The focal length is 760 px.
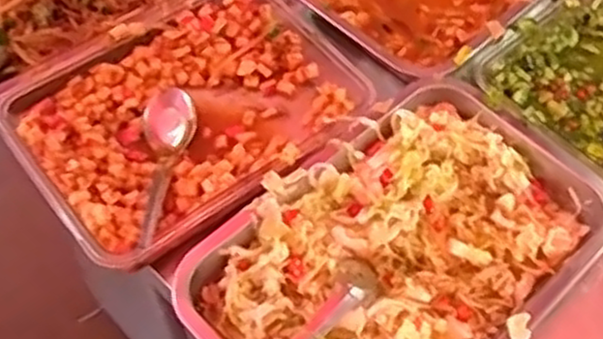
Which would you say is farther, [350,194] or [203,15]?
[203,15]

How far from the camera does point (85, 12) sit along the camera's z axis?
28.99 inches

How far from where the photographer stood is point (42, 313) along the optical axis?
1433mm

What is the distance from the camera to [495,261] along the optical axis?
1.936 ft

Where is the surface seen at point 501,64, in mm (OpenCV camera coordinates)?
(183, -96, 680)

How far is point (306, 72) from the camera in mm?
708

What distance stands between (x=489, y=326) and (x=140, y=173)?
11.99 inches

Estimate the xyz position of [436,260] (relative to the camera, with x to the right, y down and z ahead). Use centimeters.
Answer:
(10.5, 7.1, 59.2)

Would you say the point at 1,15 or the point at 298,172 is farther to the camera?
the point at 1,15

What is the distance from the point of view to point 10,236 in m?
1.501

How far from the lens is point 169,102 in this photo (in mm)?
668

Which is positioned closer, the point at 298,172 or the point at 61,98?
the point at 298,172

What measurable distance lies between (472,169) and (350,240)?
12.7 centimetres

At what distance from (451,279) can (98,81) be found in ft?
1.158

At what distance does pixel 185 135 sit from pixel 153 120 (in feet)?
0.114

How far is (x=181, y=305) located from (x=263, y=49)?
264 millimetres

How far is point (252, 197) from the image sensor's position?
1.957 feet

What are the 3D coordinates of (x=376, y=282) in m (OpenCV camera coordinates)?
(0.058, 0.086, 0.581)

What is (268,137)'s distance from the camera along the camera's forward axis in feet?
2.233

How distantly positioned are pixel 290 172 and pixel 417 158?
10.5 cm

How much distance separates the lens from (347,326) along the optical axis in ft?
1.812

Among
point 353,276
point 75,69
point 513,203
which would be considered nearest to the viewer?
point 353,276

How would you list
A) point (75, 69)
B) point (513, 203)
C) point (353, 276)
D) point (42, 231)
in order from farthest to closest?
point (42, 231), point (75, 69), point (513, 203), point (353, 276)
